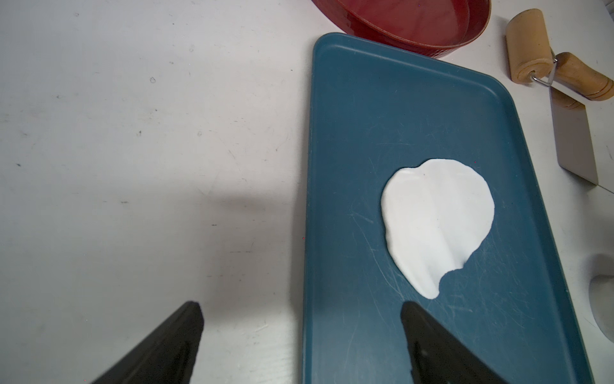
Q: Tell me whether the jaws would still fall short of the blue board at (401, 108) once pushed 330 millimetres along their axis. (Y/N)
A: N
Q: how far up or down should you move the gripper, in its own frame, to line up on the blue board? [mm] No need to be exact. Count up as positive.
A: +54
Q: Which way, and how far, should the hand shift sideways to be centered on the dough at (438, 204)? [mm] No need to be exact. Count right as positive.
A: +130
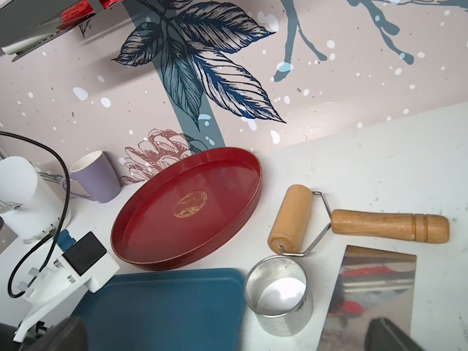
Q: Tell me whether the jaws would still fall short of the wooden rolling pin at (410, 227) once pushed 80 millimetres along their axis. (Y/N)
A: Y
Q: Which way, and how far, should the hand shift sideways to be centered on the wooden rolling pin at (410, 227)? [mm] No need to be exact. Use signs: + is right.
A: +194
